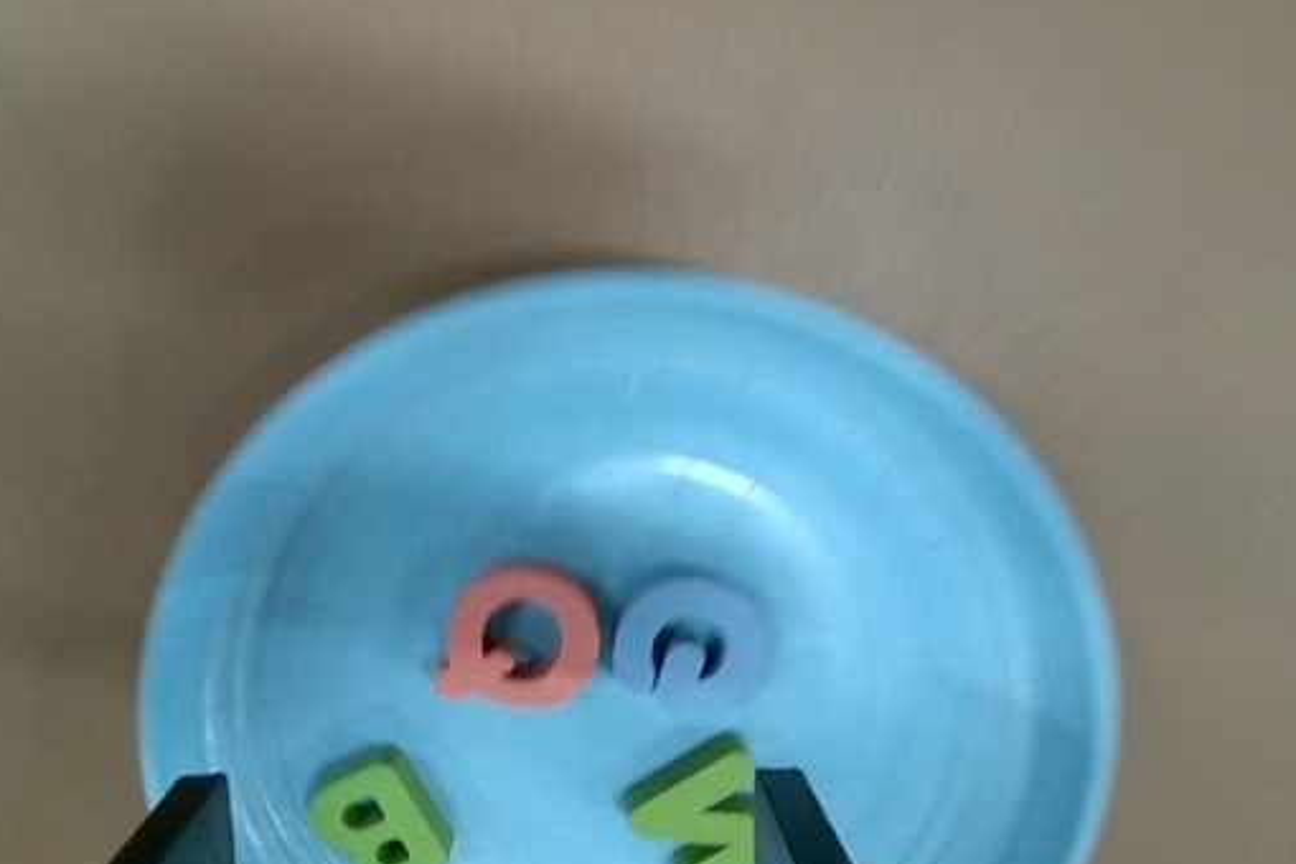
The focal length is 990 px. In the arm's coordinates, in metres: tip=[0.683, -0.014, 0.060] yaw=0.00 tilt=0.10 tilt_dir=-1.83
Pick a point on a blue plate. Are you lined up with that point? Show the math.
Blue plate: at (611, 423)
Where the gripper would land: (511, 664)
Offset right in the image ≈ 0.022 m
Offset up in the image ≈ 0.053 m
Image right, in the arm's axes = (cos(yaw), sin(yaw)) = (cos(0.00), sin(0.00)) = (1.000, 0.000)
Image up, in the arm's axes = (-sin(yaw), cos(yaw)) = (0.000, 1.000)
Move = offset right × image right + offset up × image up = 0.022 × (1.000, 0.000) + 0.053 × (0.000, 1.000) = (0.022, 0.053) m
New position = tip + move = (0.683, -0.014) + (0.022, 0.053) = (0.705, 0.039) m
Length of the move = √(0.022² + 0.053²) = 0.057 m
Lined up (within 0.02 m)? 0.057 ≥ 0.02, so no
